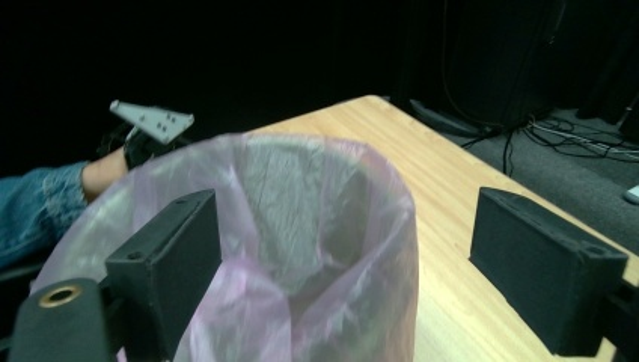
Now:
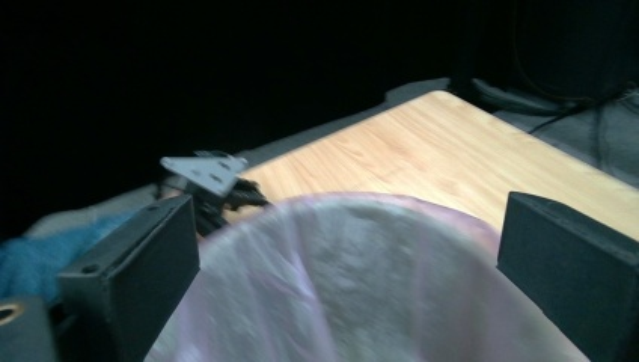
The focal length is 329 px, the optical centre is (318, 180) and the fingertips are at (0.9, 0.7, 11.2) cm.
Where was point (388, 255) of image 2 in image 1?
[303, 179]
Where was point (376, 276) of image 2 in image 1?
[292, 194]
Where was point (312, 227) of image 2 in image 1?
[246, 157]
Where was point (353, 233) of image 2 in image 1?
[278, 163]
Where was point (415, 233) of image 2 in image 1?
[324, 161]
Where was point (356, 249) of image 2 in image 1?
[279, 175]
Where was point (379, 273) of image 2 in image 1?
[294, 192]
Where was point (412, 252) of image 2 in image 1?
[321, 176]
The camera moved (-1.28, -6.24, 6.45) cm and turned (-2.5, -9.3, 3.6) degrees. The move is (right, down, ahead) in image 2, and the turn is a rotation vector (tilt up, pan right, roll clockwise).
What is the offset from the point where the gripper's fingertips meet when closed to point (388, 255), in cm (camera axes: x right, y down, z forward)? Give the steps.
In image 1: (303, 179)
Lens distortion: small
Corrected for the turn = (303, 179) rotated by (2.5, 9.3, -3.6) degrees = (356, 164)
Parallax in y = 164 - 255 = -91 px
Pixels from centre = 164 - 180 = -16 px
Depth = (focal length * move down - pixels from centre * move ahead) / parallax = (329 * (-6.24) - (-16) * 6.45) / (-91) = (-2052.96 - (-103.2)) / (-91) = -1949.76 / (-91) = 21.4 cm
Right of the camera = (x - centre x) * depth / focal length = (388 - 318) * 21.4 / 329 = 4.6 cm
Down from the camera = (y - centre y) * depth / focal length = (255 - 180) * 21.4 / 329 = 4.9 cm
From the fingertips = (right, down, depth) - fingertips = (4.6, 4.9, 21.4) - (0.9, 0.7, 11.2) = (3.7, 4.2, 10.2) cm
Between the fingers? no
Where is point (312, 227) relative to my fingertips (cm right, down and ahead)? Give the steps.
In image 1: (246, 157)
Lens distortion: small
Corrected for the turn = (246, 157) rotated by (2.5, 9.3, -3.6) degrees = (299, 146)
Parallax in y = 146 - 227 = -81 px
Pixels from centre = 146 - 180 = -34 px
Depth = (focal length * move down - pixels from centre * move ahead) / parallax = (329 * (-6.24) - (-34) * 6.45) / (-81) = (-2052.96 - (-219.3)) / (-81) = -1833.66 / (-81) = 22.6 cm
Right of the camera = (x - centre x) * depth / focal length = (312 - 318) * 22.6 / 329 = -0.4 cm
Down from the camera = (y - centre y) * depth / focal length = (227 - 180) * 22.6 / 329 = 3.2 cm
From the fingertips = (right, down, depth) - fingertips = (-0.4, 3.2, 22.6) - (0.9, 0.7, 11.2) = (-1.3, 2.5, 11.4) cm
Between the fingers? no
